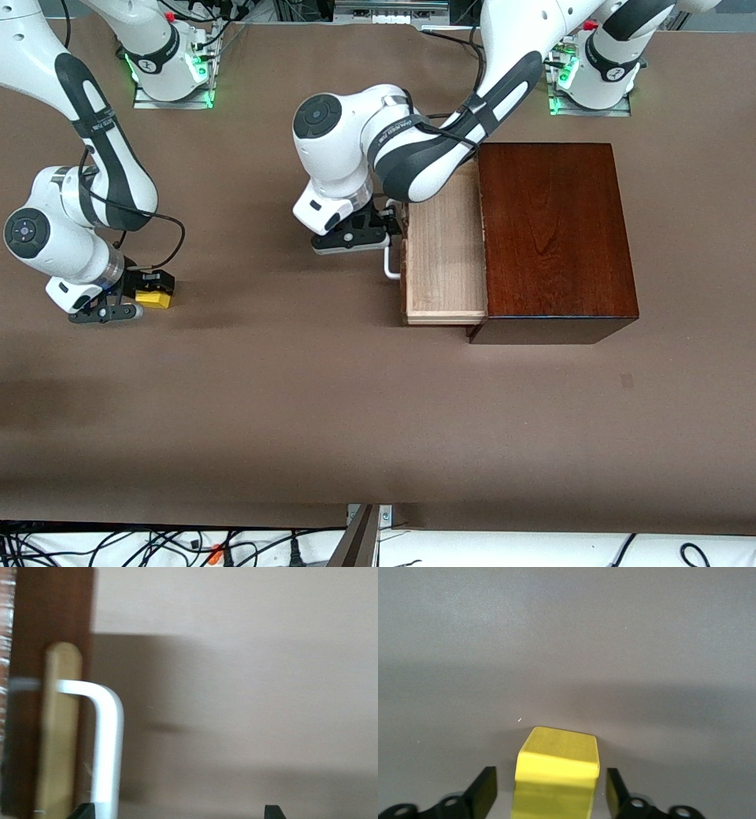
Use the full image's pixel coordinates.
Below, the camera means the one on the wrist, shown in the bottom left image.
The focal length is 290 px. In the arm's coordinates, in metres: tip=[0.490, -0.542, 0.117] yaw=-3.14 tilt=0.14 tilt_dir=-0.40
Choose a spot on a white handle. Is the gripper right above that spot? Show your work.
White handle: pixel (104, 759)
Spot straight below the gripper: (205, 760)
Error right in the picture ~ -0.037 m
Error up in the picture ~ 0.033 m
Picture right, in the arm's axes = (cos(yaw), sin(yaw)) = (cos(-3.14), sin(-3.14)) = (-1.000, -0.002)
Picture up, in the arm's axes = (-sin(yaw), cos(yaw)) = (0.002, -1.000)
Move = error right * picture right + error up * picture up = -0.037 * (-1.000, -0.002) + 0.033 * (0.002, -1.000) = (0.037, -0.033) m
Target = tip + move = (0.490, -0.542) + (0.037, -0.033) = (0.527, -0.575) m
Distance to move = sqrt(0.037**2 + (-0.033)**2) = 0.050 m
Lined up (within 0.02 m)? 0.050 >= 0.02, so no
